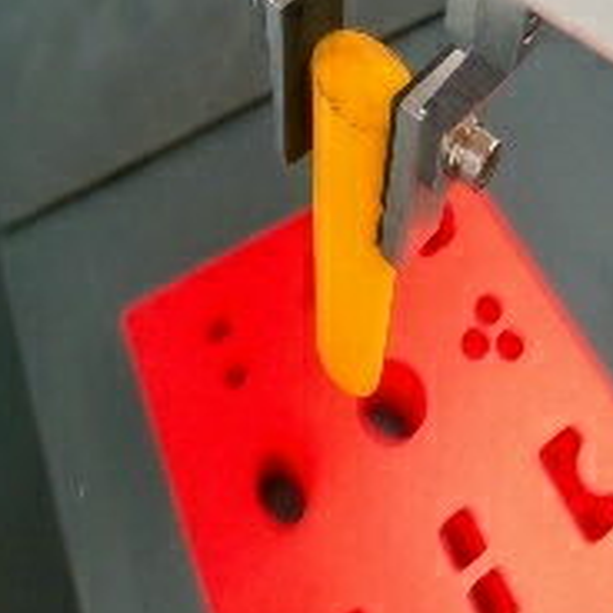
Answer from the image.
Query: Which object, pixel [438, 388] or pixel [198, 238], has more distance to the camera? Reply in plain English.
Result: Ranking pixel [438, 388] and pixel [198, 238] by depth, the farther comes out as pixel [198, 238].
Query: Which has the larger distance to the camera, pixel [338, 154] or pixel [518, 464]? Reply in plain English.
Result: Comparing pixel [518, 464] and pixel [338, 154], the more distant object is pixel [518, 464].
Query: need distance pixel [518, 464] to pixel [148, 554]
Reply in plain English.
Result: Pixel [518, 464] and pixel [148, 554] are 207 mm apart.
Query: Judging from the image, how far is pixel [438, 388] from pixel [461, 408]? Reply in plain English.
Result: Taking depth into account, pixel [438, 388] and pixel [461, 408] are 15 mm apart.
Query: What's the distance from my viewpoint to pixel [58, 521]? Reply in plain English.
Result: Pixel [58, 521] appears at a camera distance of 304 mm.
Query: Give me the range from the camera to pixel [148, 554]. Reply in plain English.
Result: From the viewpoint of this photo, pixel [148, 554] is 300 mm away.
